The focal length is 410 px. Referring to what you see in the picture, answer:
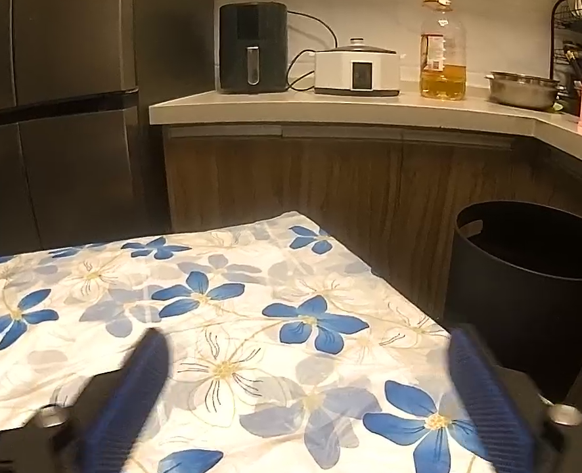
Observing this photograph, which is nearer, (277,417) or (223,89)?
(277,417)

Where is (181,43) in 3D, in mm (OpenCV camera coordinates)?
(-340, -587, 1115)

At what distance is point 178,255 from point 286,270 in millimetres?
149

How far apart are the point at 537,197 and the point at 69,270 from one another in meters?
1.004

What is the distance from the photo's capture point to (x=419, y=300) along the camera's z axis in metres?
1.109

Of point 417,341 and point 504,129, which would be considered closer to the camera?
point 417,341

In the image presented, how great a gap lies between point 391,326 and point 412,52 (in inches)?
49.00

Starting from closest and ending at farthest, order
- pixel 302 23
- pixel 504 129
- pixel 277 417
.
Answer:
1. pixel 277 417
2. pixel 504 129
3. pixel 302 23

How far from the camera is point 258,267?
0.514 metres

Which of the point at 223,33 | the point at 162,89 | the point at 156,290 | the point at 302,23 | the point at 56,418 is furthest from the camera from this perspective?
the point at 302,23

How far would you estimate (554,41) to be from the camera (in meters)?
1.191

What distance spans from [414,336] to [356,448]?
154 millimetres

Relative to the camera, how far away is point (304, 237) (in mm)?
611

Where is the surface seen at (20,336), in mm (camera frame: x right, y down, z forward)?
(-277, 103, 338)

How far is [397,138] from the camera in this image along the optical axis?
93.4 cm

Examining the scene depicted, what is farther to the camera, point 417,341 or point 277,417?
point 417,341

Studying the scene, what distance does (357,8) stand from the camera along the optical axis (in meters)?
1.288

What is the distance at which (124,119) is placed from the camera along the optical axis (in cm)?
86.0

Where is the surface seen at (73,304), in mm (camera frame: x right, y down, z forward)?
(-239, 75, 398)

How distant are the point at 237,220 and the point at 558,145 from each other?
815 mm

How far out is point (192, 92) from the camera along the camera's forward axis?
4.059 feet

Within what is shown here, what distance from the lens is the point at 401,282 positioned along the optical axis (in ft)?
3.578

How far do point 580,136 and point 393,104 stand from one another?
0.437m
